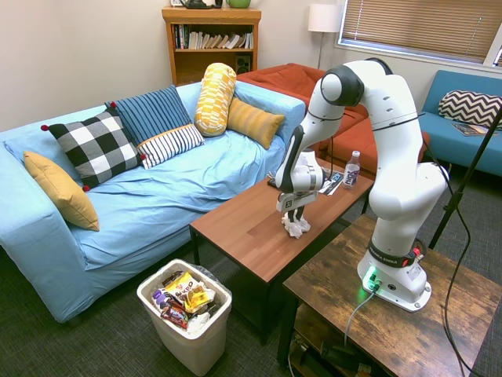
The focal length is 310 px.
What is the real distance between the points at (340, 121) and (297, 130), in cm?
13.5
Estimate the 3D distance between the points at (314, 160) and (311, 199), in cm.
22.7
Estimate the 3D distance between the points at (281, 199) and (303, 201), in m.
0.117
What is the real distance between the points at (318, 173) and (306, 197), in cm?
20.7
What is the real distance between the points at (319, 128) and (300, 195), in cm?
35.1
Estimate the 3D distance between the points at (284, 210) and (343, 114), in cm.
45.6
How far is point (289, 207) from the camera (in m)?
1.259
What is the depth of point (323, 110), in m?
0.940
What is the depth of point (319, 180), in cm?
110.7
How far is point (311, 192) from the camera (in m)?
1.304
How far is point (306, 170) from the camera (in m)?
1.105
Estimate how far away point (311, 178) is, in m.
1.097
